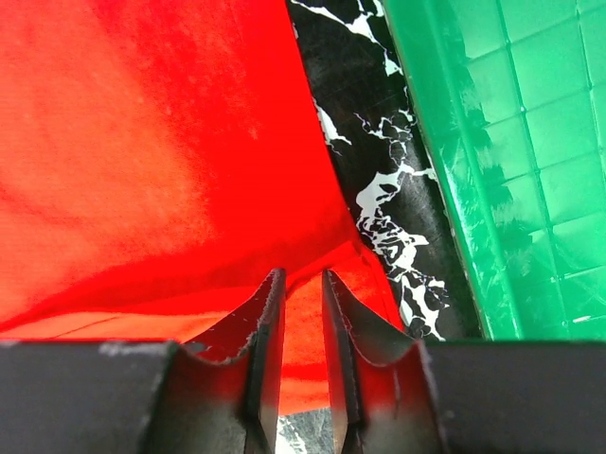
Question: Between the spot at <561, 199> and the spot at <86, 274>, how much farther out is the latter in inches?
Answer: approximately 1.9 in

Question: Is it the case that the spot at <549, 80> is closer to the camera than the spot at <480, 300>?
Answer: yes

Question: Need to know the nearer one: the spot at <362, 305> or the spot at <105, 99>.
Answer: the spot at <362, 305>

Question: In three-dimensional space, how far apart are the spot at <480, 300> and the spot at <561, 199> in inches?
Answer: approximately 2.3 in

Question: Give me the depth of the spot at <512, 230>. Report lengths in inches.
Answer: approximately 6.8 in

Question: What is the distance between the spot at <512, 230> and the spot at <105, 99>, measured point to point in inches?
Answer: approximately 8.0 in

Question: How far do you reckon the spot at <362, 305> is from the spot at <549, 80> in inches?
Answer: approximately 5.0 in

